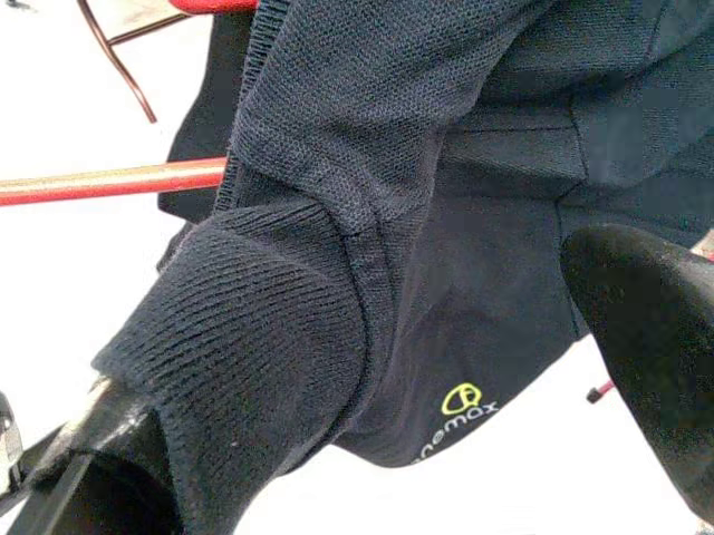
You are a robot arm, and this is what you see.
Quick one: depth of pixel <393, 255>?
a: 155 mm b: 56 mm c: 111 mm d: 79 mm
d
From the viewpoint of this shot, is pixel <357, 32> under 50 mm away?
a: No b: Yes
a
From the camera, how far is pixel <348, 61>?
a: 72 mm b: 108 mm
a
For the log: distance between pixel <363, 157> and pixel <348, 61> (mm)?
15 mm
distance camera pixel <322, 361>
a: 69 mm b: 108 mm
a
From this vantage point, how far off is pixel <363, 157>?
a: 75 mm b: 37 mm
a
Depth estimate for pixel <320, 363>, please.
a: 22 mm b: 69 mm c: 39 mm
b
